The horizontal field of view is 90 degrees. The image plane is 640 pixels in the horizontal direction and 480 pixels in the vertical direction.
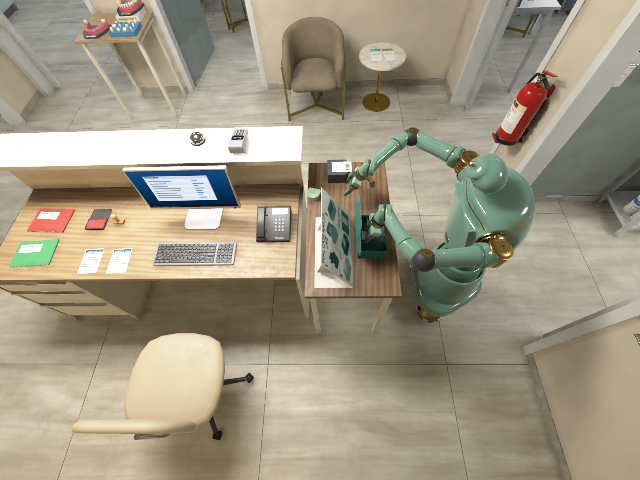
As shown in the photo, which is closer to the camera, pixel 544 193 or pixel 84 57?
pixel 544 193

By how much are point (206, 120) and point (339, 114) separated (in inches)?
56.42

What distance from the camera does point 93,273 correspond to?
1.71m

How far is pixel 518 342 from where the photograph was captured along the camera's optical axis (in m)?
2.17

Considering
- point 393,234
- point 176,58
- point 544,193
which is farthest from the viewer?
point 176,58

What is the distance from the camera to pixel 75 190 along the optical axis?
2006 millimetres

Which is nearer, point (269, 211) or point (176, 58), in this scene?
point (269, 211)

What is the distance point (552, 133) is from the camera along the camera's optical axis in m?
1.87

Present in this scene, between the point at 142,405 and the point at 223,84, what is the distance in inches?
134.49

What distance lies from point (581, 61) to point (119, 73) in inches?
181.01

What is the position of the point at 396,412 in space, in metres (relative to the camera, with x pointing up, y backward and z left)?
(-1.082, -1.994, -0.480)

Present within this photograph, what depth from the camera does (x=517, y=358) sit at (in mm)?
2125

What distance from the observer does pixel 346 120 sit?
131.85 inches

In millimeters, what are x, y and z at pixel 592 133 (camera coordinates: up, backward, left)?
(706, -2106, -1805)

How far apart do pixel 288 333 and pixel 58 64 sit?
15.230ft

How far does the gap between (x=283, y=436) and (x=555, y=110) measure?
251.4 cm

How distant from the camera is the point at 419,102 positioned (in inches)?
135.77

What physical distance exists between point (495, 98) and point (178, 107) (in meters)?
3.48

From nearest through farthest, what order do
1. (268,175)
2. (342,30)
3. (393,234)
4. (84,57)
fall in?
(393,234) → (268,175) → (342,30) → (84,57)

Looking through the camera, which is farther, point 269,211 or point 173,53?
point 173,53

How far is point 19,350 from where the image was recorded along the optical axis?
2.27 m

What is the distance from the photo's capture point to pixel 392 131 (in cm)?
324.2

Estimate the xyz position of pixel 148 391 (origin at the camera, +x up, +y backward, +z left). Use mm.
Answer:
(-786, -1650, 890)
